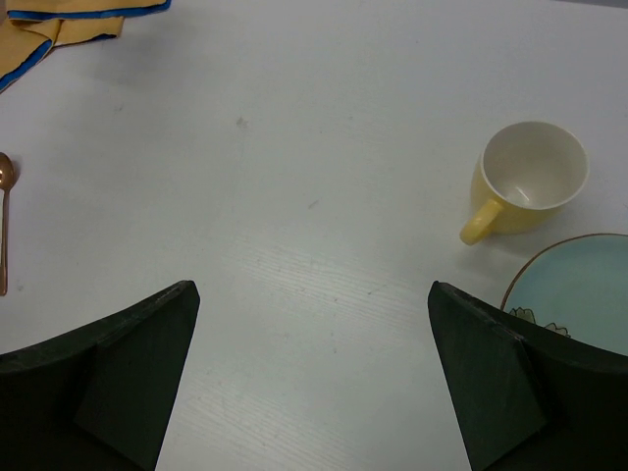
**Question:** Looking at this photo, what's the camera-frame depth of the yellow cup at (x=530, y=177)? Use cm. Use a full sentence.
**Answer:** The yellow cup at (x=530, y=177) appears at a camera distance of 34.5cm.

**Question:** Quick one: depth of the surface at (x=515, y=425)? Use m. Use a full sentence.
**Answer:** From the viewpoint of this photo, the surface at (x=515, y=425) is 0.083m away.

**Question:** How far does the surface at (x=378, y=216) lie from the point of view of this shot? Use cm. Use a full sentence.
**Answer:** In camera coordinates, the surface at (x=378, y=216) has a depth of 42.0cm.

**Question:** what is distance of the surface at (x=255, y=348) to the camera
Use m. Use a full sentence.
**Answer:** The camera is separated from the surface at (x=255, y=348) by 0.404m.

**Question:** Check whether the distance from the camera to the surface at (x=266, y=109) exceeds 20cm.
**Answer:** yes

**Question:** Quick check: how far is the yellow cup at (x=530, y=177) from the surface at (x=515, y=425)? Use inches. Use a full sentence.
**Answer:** A straight line from the yellow cup at (x=530, y=177) to the surface at (x=515, y=425) would be 12.5in long.

